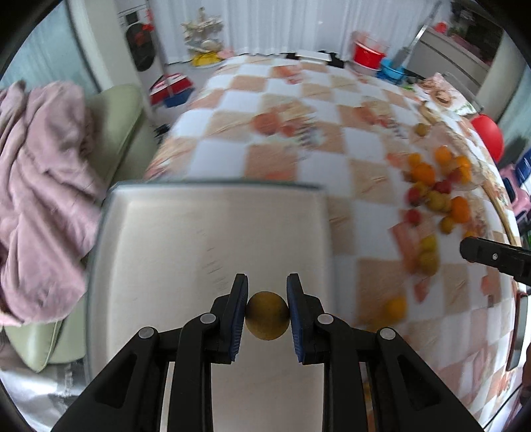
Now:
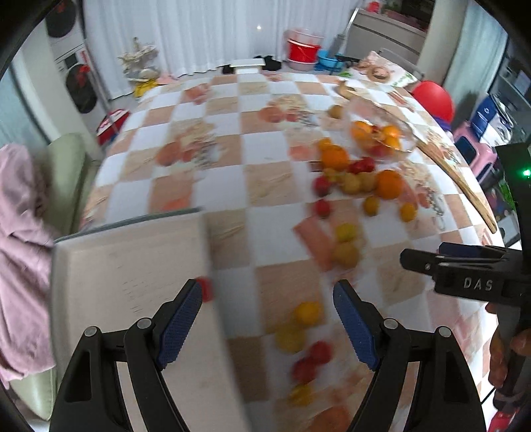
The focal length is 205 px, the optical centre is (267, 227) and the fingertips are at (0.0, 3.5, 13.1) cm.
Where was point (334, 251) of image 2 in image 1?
[419, 258]
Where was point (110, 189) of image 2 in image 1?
[193, 144]
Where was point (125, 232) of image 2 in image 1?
[217, 193]
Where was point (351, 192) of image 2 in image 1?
[434, 209]
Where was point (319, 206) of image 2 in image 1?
[410, 214]
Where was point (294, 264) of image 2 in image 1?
[389, 262]
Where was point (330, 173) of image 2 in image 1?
[421, 187]
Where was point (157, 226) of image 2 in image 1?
[264, 194]
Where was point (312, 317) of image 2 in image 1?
[397, 314]
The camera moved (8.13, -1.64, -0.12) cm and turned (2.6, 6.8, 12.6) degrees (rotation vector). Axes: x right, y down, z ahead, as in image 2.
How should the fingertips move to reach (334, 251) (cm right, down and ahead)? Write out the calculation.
In image 1: (419, 258)
Lens distortion: too large to triangulate
Estimated depth ≈ 19.2 cm
Right of the camera ≈ 6.6 cm
Down from the camera ≈ 2.4 cm
Offset = (right, down, depth) − fingertips = (6.6, 2.4, 19.2) − (0.0, 3.5, 13.1) = (6.6, -1.1, 6.1) cm
Between the fingers? no
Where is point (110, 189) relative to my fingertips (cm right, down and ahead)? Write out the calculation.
In image 1: (193, 144)
Lens distortion: too large to triangulate
Estimated depth ≈ 22.5 cm
Right of the camera ≈ -22.3 cm
Down from the camera ≈ -5.3 cm
Offset = (right, down, depth) − fingertips = (-22.3, -5.3, 22.5) − (0.0, 3.5, 13.1) = (-22.3, -8.8, 9.4) cm
Between the fingers? no
